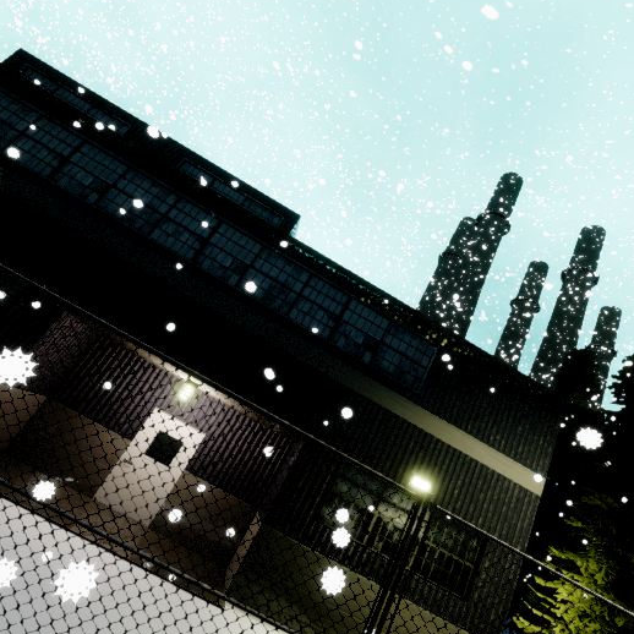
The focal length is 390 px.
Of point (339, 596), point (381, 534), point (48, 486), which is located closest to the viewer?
point (48, 486)

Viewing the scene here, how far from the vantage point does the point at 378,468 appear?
8970 mm

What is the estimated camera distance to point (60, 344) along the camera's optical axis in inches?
374

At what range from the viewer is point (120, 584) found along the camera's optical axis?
6248mm

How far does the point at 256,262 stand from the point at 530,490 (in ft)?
29.8

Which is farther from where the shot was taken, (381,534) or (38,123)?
(38,123)

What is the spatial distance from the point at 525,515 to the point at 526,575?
31.7 ft

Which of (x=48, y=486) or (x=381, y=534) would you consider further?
(x=381, y=534)

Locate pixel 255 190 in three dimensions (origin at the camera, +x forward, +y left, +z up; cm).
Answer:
(1429, 215, 446)

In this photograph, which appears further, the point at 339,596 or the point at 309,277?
the point at 309,277

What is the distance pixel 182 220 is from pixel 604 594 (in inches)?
601

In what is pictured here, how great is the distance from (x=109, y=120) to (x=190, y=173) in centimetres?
323

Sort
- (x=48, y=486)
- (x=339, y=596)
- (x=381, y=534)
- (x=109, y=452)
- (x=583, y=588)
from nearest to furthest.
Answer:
(x=48, y=486), (x=583, y=588), (x=339, y=596), (x=381, y=534), (x=109, y=452)

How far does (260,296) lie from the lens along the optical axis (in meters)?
10.00

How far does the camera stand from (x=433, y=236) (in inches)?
369

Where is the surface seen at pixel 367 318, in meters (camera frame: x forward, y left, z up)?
(10.31, -1.37, -0.07)

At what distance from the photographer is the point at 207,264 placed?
1003 centimetres

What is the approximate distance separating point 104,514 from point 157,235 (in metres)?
6.60

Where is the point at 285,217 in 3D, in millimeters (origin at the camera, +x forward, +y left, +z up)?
(14167, 1065, 3502)

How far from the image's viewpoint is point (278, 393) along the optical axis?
9144 mm

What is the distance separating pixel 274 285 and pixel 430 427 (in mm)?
5313

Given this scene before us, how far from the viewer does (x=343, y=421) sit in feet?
30.1

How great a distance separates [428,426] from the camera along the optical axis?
9.50 m
